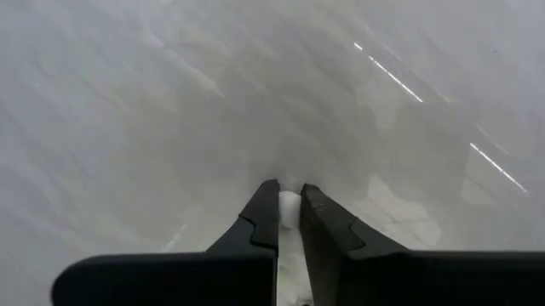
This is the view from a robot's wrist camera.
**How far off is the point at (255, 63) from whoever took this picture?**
Around 0.092 m

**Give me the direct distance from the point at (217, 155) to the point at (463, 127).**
Around 0.084 m

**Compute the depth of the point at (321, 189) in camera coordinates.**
Around 0.102 m

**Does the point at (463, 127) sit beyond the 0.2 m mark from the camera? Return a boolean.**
False

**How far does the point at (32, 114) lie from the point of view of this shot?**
Around 0.107 m

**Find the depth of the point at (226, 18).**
Around 0.089 m

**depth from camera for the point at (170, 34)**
Around 0.092 m

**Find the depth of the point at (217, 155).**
Around 0.102 m

